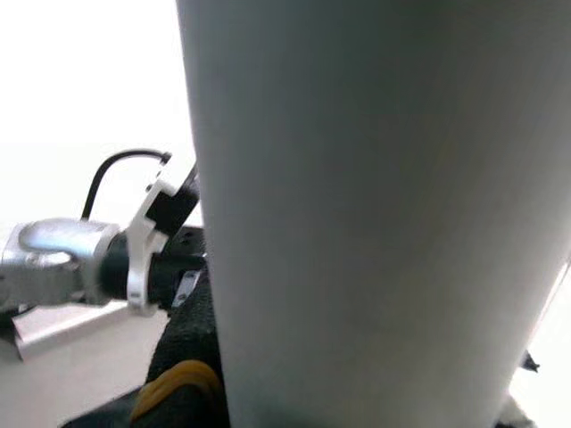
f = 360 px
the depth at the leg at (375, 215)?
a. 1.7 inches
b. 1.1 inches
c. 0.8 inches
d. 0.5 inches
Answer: a.
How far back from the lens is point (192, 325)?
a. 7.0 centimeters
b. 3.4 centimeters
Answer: a.
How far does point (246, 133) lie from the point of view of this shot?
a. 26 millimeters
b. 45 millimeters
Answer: b.
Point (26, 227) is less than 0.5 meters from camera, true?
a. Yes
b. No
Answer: a.
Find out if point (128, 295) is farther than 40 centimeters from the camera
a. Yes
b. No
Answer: b.
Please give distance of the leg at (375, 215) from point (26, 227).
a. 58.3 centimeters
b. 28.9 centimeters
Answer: b.
